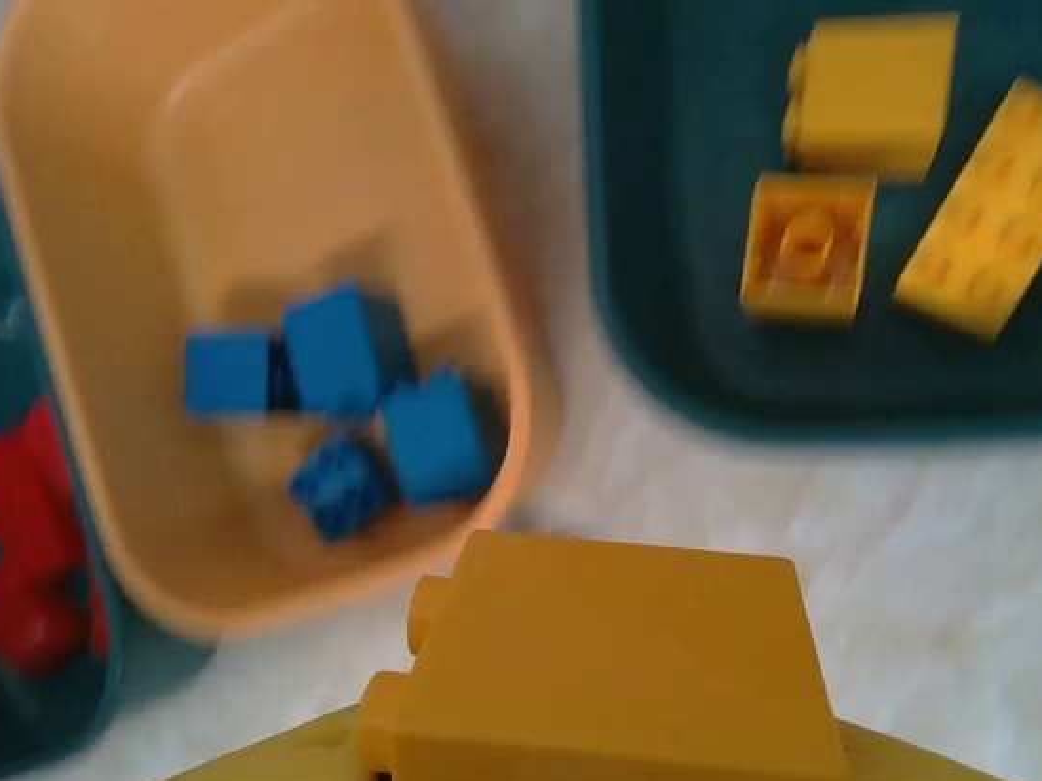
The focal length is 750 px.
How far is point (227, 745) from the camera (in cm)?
32.2
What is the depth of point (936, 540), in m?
0.238
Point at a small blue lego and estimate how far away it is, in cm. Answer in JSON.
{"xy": [443, 447], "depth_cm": 25.0}
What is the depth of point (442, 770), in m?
0.062
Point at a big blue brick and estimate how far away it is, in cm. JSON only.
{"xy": [225, 360], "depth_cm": 27.7}
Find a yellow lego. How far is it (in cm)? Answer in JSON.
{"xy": [1035, 162], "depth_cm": 20.7}
